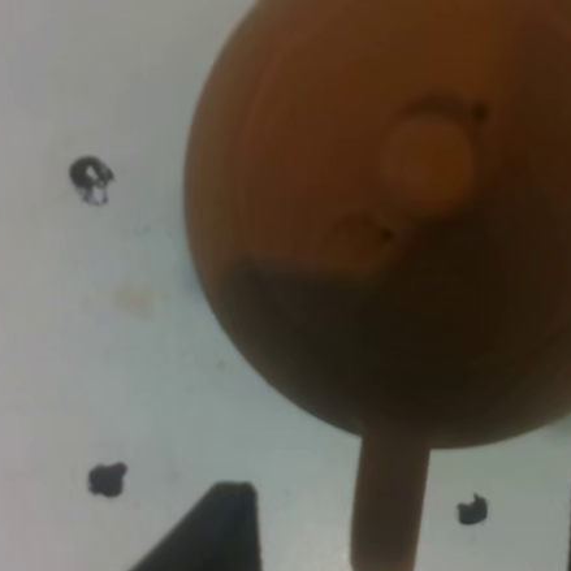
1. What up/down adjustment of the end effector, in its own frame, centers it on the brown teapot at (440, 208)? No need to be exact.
5 cm up
